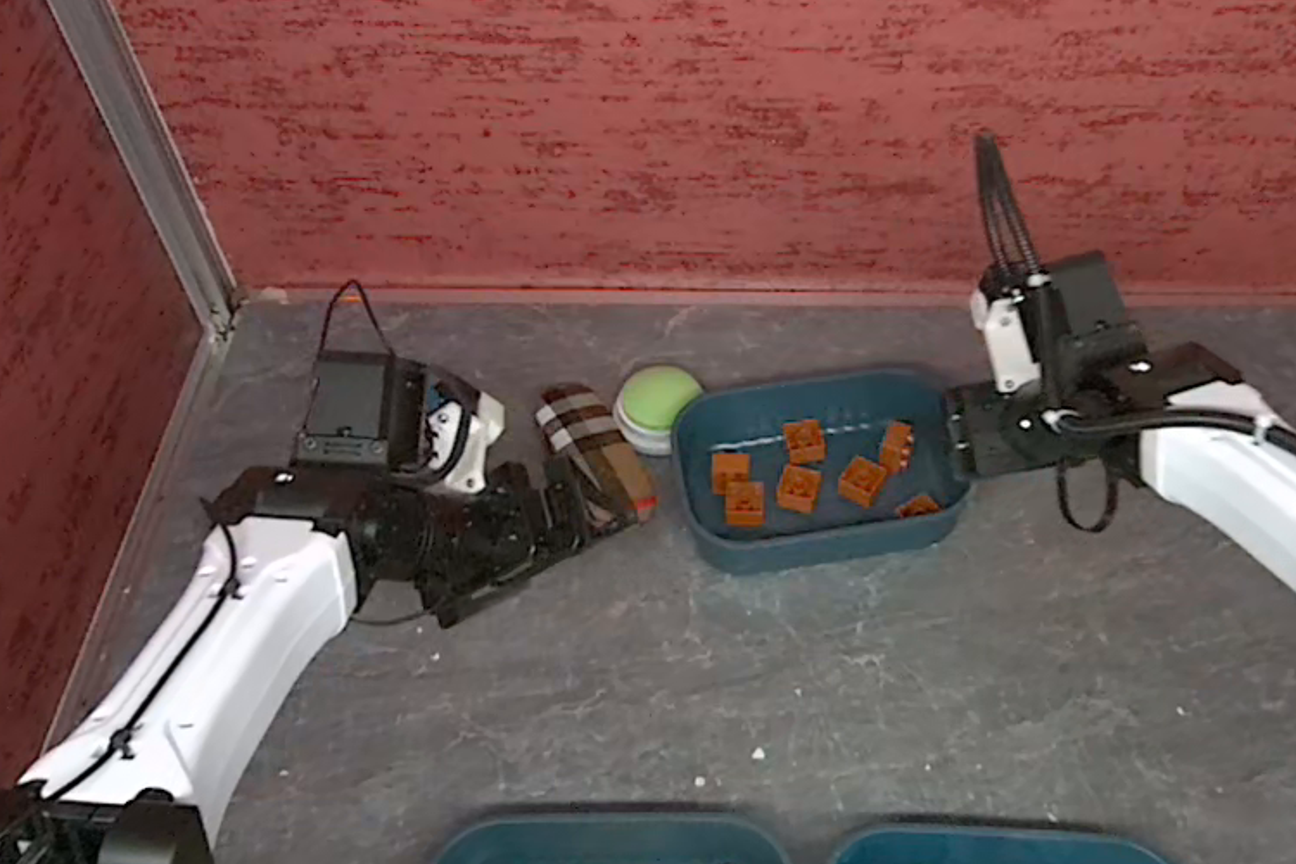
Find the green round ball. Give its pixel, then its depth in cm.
(645, 406), 112.5 cm
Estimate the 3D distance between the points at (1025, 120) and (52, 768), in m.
0.916
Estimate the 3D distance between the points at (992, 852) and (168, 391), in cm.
87.5
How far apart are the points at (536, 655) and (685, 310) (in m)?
0.402
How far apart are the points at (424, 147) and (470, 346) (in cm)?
19.3
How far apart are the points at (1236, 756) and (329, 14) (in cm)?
93.7
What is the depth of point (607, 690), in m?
0.975
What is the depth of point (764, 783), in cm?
92.6
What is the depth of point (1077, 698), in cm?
97.6
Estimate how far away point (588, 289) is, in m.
1.284
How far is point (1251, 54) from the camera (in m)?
1.069
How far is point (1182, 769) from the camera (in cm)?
93.5
